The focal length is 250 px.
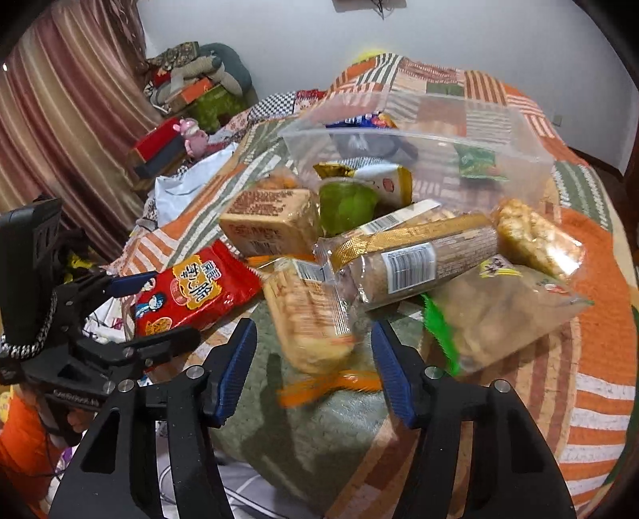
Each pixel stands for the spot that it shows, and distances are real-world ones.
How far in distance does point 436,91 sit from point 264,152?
19.02 inches

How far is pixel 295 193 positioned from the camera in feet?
0.577

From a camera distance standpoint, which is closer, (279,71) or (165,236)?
(165,236)

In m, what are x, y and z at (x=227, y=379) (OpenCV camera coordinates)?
(-0.029, 0.039, 0.075)

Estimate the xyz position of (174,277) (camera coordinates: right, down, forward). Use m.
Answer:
(-0.117, 0.010, 0.187)

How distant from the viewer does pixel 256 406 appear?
5.04 inches

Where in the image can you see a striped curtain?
(60,120)

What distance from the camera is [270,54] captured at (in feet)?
3.906

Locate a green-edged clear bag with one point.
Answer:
(499,315)

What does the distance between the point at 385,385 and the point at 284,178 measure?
0.691 ft

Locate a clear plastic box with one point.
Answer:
(419, 132)

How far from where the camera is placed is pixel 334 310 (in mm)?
131

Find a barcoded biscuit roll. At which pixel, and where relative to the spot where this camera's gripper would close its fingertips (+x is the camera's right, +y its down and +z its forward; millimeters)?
(415, 264), offset (53, -37, -7)

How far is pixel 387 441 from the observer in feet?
0.314

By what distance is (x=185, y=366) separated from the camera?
0.509 ft

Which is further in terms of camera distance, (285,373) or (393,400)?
(285,373)

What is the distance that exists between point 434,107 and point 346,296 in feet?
0.938

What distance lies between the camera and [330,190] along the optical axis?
19.1cm

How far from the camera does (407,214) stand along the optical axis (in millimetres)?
176

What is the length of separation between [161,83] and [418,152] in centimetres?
209.5
